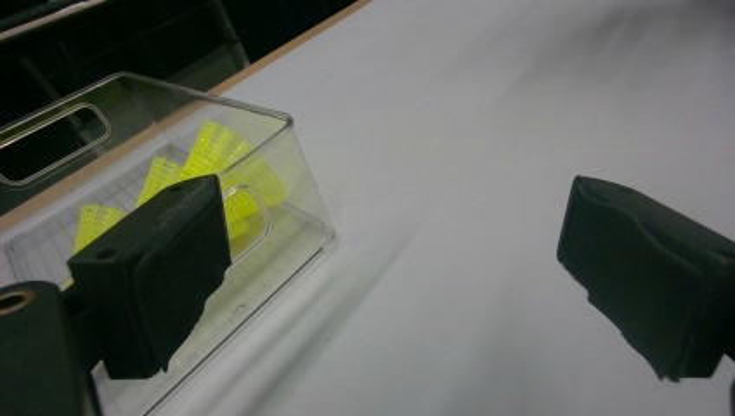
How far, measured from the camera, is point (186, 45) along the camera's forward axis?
1577mm

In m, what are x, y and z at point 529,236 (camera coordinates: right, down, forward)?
(0.082, 0.014, 0.190)

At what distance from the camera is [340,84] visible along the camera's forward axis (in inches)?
15.37

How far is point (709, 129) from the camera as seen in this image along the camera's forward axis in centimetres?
21.6

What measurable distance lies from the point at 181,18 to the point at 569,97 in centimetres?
169.9

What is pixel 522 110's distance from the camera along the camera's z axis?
276 millimetres

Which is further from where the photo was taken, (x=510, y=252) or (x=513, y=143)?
(x=513, y=143)

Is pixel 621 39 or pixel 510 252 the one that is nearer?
pixel 510 252

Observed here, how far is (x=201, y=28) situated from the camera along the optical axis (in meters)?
1.589

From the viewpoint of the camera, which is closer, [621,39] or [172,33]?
[621,39]

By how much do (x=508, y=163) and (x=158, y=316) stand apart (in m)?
0.214

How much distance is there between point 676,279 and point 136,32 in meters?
1.819

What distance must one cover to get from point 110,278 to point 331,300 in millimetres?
134

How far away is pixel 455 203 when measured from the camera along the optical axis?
220 mm

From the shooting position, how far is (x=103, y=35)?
4.551 ft

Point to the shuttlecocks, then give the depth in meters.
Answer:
[215, 151], 0.206 meters

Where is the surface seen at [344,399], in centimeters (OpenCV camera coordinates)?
(-1.0, 7.7, 15.2)

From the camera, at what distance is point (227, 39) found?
1.662 metres

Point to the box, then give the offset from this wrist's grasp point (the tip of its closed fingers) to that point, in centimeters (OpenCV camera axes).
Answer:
[299, 186], offset (-4.3, -1.3, 7.2)
